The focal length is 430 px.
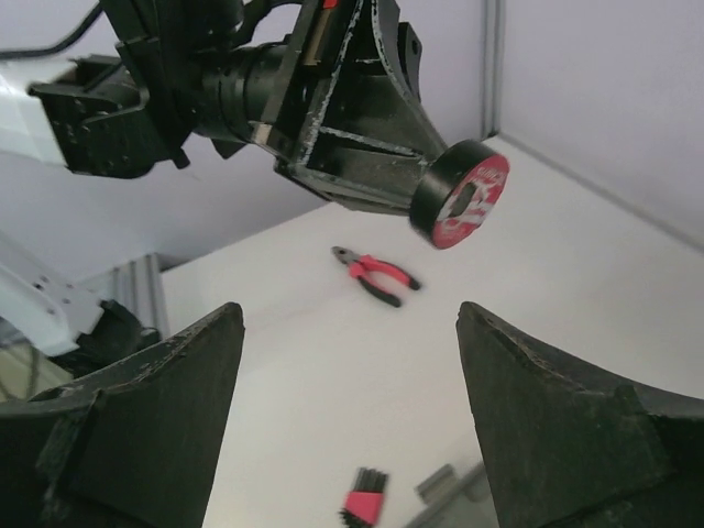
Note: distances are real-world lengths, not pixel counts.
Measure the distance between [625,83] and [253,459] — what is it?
2.278ft

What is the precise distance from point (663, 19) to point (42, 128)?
2.176ft

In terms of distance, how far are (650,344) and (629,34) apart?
40.6 centimetres

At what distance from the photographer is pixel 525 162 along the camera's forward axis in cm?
79.3

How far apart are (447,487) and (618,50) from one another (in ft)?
1.994

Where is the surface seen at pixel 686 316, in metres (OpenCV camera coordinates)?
(0.395, 0.063, 0.506)

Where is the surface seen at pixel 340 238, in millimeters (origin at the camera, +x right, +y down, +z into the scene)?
(-25, -43, 723)

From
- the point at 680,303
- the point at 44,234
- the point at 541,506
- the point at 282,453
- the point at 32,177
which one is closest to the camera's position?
the point at 541,506

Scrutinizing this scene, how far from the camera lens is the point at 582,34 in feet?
2.072

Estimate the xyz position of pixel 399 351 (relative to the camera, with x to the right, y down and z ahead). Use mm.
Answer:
(56, 111, 542)

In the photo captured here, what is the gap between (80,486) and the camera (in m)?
0.061

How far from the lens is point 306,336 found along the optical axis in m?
0.585

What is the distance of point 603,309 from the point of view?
533 millimetres

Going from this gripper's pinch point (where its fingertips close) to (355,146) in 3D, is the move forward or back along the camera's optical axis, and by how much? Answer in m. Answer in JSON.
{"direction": "forward", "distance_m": 0.054}

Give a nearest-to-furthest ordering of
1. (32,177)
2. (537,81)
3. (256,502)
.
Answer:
(256,502) → (32,177) → (537,81)

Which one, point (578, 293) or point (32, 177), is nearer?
point (578, 293)

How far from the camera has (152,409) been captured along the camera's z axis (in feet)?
0.262

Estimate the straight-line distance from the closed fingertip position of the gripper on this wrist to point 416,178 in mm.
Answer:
73

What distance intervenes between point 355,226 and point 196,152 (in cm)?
29.3

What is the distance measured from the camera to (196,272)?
28.62 inches

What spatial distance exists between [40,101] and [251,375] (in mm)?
388

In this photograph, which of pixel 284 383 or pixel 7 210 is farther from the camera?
pixel 7 210

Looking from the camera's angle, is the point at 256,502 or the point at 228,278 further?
the point at 228,278

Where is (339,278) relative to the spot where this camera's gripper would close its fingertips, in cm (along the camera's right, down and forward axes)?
(-2.3, 0.6, 50.6)

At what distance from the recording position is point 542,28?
0.693 meters

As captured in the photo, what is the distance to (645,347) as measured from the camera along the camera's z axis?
488 mm

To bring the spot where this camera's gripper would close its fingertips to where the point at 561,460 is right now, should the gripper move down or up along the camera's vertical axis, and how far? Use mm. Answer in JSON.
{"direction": "down", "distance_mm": 18}
